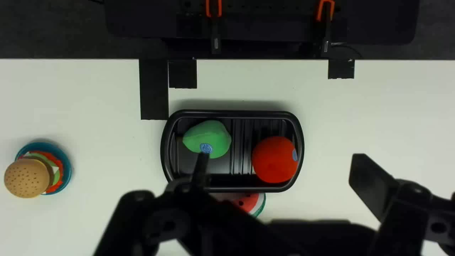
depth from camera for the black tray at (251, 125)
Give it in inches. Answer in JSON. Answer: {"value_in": 19.1}
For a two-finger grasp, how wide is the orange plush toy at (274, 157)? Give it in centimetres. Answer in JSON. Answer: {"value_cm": 7.7}
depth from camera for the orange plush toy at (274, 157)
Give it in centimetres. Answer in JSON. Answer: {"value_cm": 42.4}
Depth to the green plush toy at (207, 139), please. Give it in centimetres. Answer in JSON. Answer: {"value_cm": 42.8}
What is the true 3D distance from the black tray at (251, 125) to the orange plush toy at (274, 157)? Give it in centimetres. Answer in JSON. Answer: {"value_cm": 8.6}
